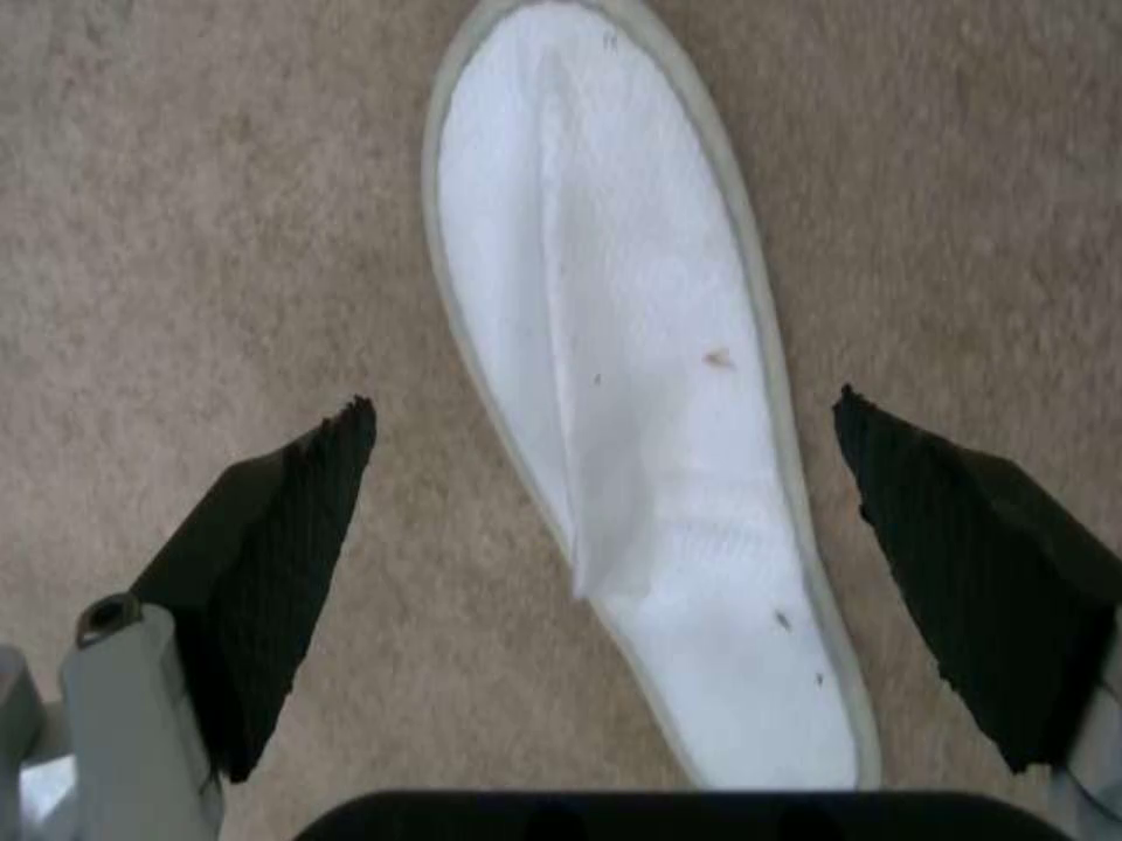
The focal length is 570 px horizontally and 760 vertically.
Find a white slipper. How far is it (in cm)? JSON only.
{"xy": [589, 223], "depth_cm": 16.0}
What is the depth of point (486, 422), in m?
0.239
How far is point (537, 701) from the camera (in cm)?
28.2
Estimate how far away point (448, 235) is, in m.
0.195
